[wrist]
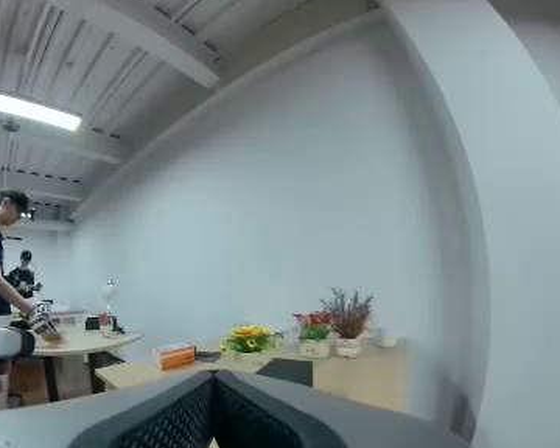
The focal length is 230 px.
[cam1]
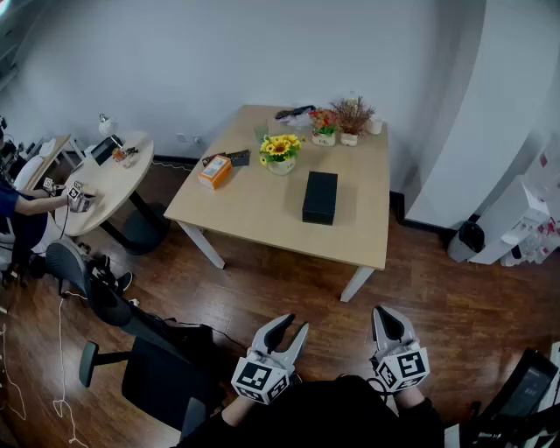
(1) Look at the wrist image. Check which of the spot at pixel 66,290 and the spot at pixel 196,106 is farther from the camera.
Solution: The spot at pixel 66,290.
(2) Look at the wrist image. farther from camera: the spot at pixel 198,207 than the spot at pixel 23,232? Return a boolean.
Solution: False
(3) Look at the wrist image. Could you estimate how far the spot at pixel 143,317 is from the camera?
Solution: 2.02 m.
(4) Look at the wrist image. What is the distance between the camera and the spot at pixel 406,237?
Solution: 1.21 m.
